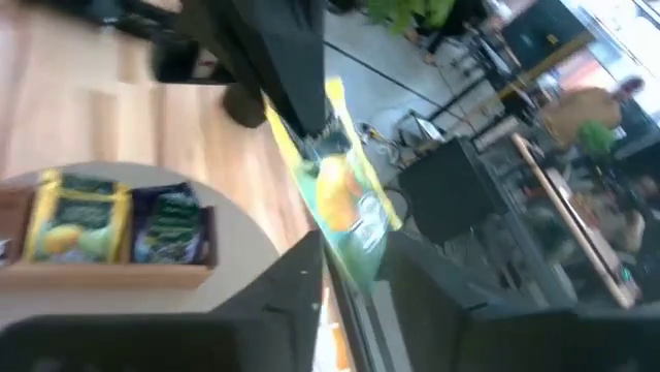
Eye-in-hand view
the yellow-green tea sachet located at <345, 202> vs the point at <385, 112> closest ... the yellow-green tea sachet located at <345, 202>
the point at <607, 298> vs the point at <500, 138> closest ... the point at <607, 298>
the point at <46, 104> vs the point at <652, 192> closest ... the point at <46, 104>
the point at <533, 100> vs the point at <352, 51> closest ... the point at <533, 100>
